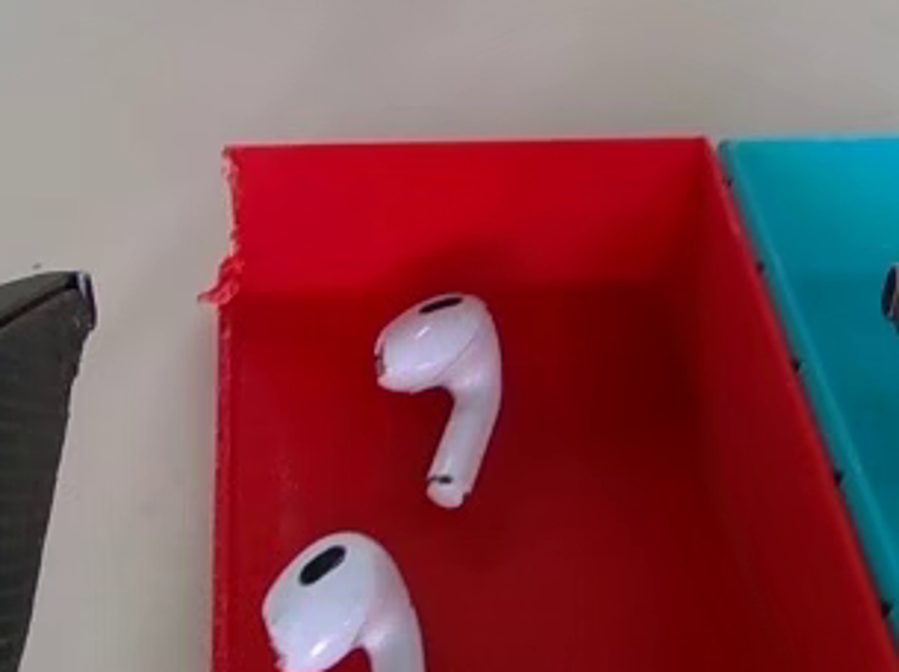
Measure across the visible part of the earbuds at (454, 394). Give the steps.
Physical size ~ 2.6 cm
Endpoints: (416, 308), (482, 456)
Apparent size = sqrt((482 - 416)**2 + (456 - 308)**2) = 162 px
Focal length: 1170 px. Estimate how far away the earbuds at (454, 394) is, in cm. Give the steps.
Depth = focal length * physical size / apparent size = 1170 * 2.6 / 162 = 18.8 cm
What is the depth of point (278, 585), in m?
0.164
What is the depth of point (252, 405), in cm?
19.5
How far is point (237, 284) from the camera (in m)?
0.201
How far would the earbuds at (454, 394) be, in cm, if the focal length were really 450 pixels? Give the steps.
Depth = focal length * physical size / apparent size = 450 * 2.6 / 162 = 7.2 cm
